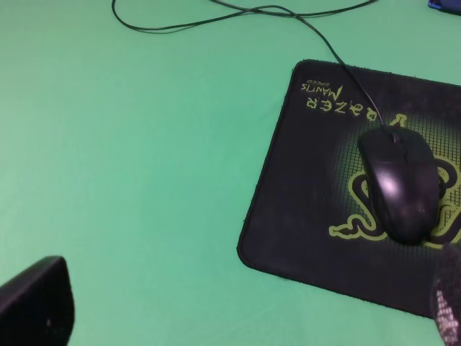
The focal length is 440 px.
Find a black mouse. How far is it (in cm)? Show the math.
Pixel: (397, 158)
Opposite edges: (391, 127), (416, 244)
Size in pixels = √((416 - 391)² + (244 - 127)²) = 120 px
Actual size ≈ 10.8 cm
Distance = focal length · actual size / size in pixels = 440 · 10.8 / 120 = 39.6 cm
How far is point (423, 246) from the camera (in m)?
0.363
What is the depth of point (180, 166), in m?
0.419
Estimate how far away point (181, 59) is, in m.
0.496
